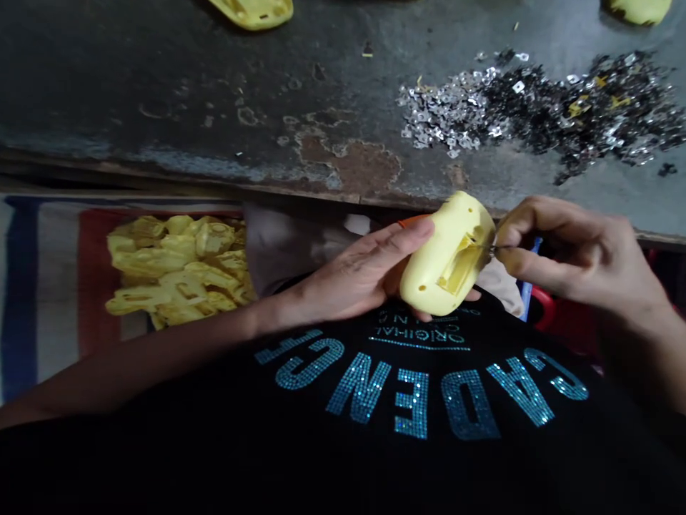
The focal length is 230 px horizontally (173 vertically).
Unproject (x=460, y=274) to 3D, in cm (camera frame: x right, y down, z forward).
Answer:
(8.2, 1.7, 14.8)

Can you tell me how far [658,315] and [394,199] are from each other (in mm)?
218

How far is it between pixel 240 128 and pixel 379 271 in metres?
0.213

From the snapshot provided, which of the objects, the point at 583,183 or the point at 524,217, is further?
the point at 583,183

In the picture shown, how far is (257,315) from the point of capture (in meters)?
0.184

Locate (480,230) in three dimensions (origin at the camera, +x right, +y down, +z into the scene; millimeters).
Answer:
(100, -26, 149)

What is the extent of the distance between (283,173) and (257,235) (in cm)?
19.1

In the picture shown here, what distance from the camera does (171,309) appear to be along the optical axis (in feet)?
2.615

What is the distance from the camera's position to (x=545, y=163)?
186 millimetres

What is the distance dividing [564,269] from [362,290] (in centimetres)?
12.3

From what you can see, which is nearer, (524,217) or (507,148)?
(524,217)

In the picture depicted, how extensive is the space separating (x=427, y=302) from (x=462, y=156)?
0.627 ft

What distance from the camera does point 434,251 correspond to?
13.4 centimetres

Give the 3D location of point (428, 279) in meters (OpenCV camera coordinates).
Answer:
(0.051, 0.018, 0.131)

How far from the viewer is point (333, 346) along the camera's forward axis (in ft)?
0.468

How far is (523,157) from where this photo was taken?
19.0 centimetres

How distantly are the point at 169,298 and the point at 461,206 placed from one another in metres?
0.798

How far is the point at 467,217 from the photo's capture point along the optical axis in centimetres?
14.3

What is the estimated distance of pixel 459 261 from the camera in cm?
15.6

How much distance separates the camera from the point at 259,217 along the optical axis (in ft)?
1.336
